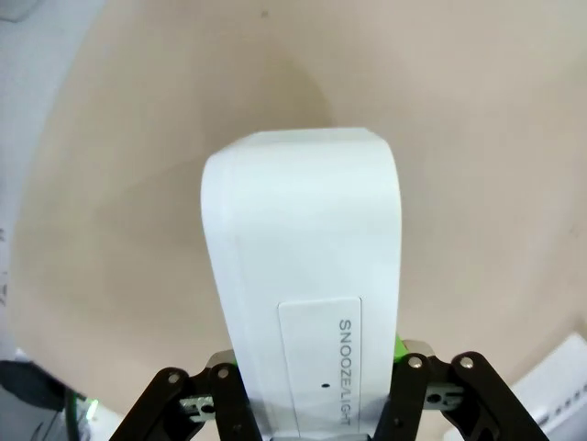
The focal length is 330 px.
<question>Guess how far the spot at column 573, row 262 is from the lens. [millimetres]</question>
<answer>210mm or so.</answer>
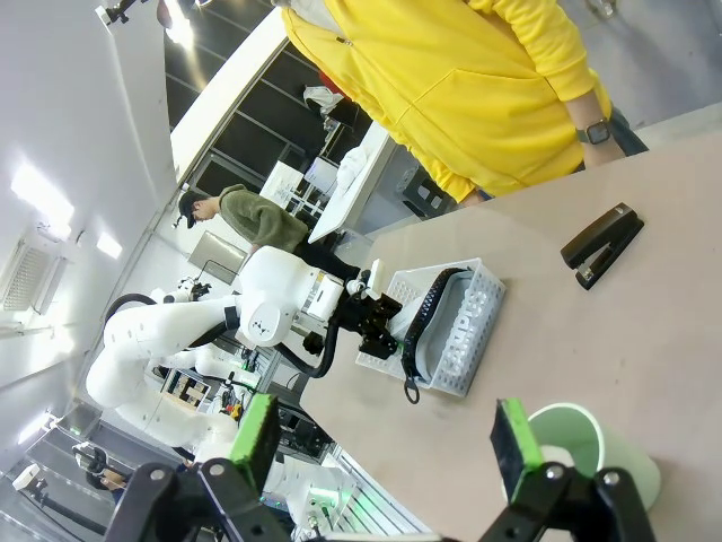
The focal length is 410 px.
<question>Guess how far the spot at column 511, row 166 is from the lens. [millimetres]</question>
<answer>721mm or so.</answer>
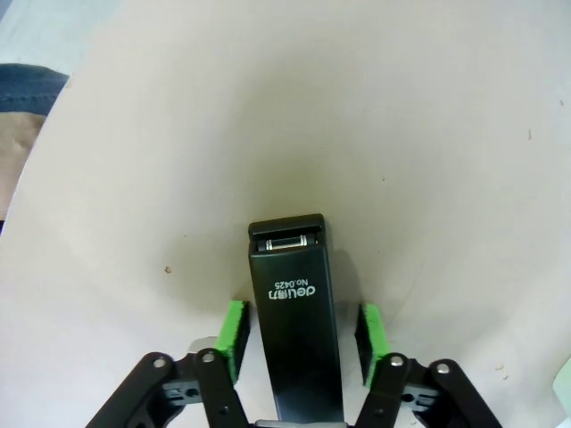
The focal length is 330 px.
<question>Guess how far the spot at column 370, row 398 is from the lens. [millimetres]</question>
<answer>81mm or so.</answer>
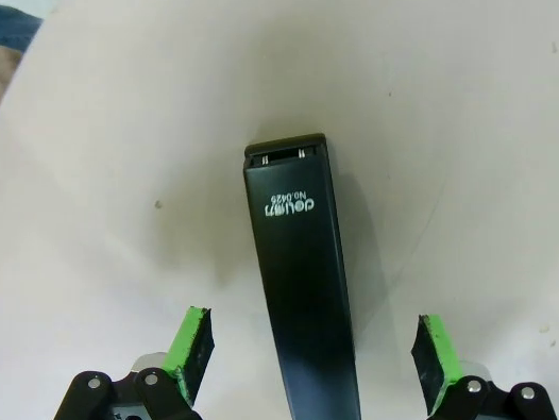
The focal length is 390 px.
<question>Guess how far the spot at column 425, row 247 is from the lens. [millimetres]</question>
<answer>160mm or so.</answer>
